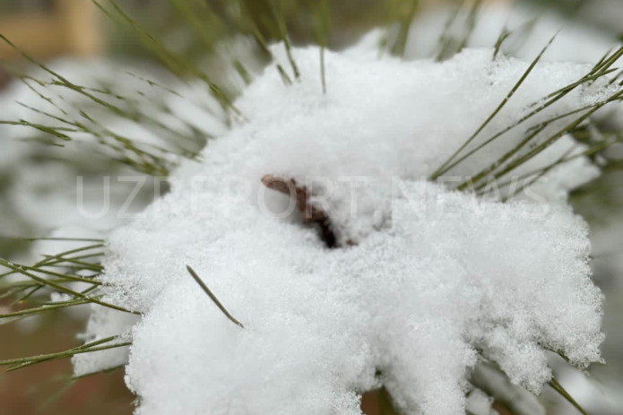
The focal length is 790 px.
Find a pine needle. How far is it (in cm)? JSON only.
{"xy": [212, 297], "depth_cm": 20.0}
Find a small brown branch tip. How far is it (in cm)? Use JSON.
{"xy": [303, 205], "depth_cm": 26.8}
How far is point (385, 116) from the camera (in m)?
0.269
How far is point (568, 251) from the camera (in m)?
0.231
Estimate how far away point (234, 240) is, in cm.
24.8
